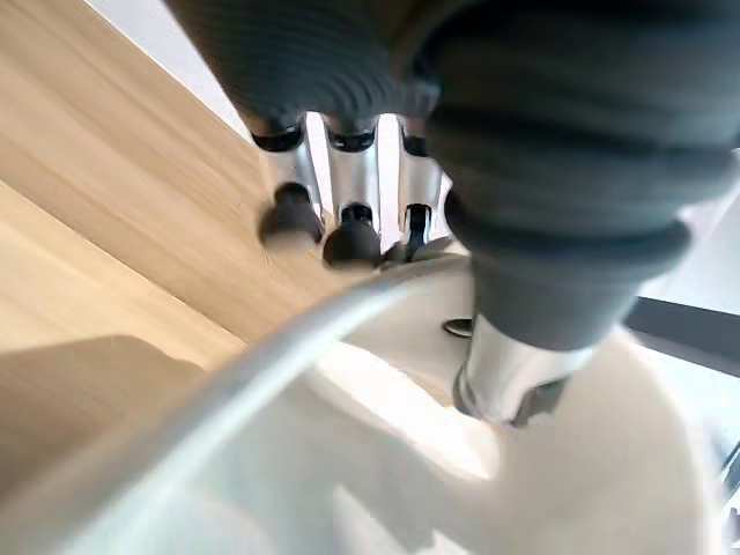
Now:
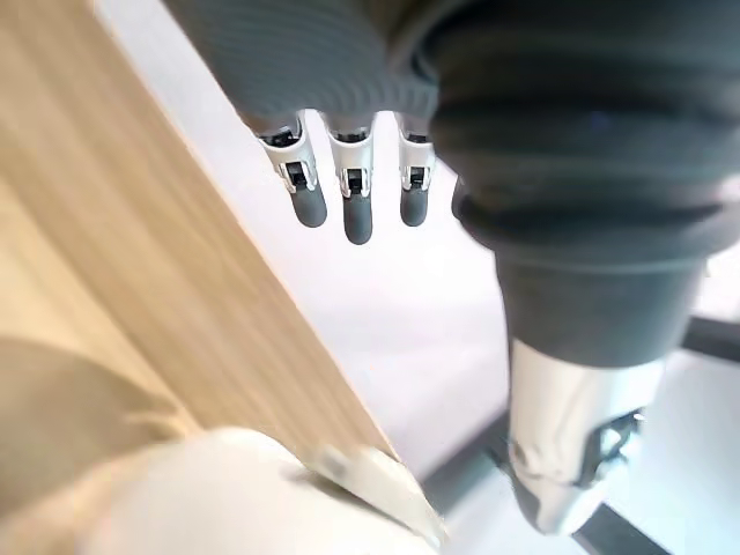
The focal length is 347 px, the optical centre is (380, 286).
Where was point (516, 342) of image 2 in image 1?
on the gripper
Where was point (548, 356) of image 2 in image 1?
on the gripper
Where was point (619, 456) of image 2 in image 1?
on the gripper
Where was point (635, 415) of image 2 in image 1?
on the gripper
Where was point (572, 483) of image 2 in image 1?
on the gripper
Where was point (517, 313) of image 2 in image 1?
on the gripper
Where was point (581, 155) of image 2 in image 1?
on the gripper
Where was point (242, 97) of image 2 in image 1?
on the gripper
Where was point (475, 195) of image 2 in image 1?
on the gripper
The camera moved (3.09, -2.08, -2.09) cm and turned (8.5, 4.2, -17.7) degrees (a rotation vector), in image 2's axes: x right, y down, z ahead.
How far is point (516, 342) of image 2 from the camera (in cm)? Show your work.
Match in image 1: it moves with the camera, so can't triangulate
Depth by eye ≈ 7.3 cm
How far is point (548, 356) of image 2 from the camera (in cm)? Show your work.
Match in image 1: it moves with the camera, so can't triangulate
Depth by eye ≈ 6.7 cm
